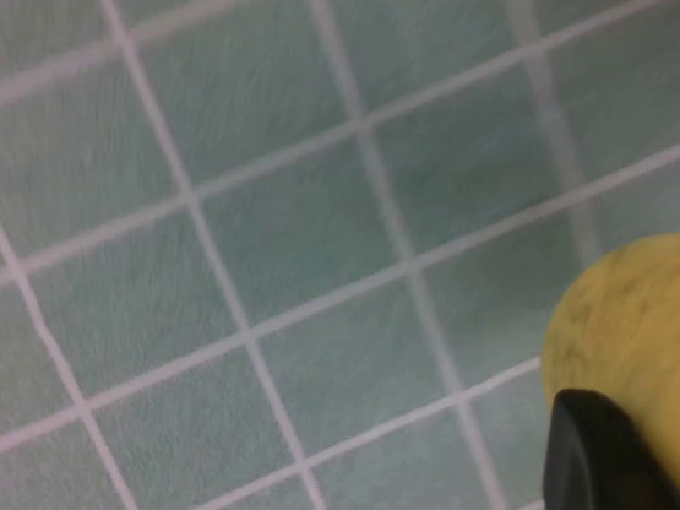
* **camera depth of point [309, 412]:** 21.2 cm
* **depth reading for point [513, 325]:** 21.5 cm
* **point [205, 206] camera range:** 20.3 cm
* **viewer distance to point [36, 159]:** 19.7 cm
* **line length point [205, 206] to point [174, 92]:** 3.1 cm
* **point [68, 266] z-depth:** 20.1 cm
* **point [513, 325] to point [113, 124] straight line:** 12.4 cm
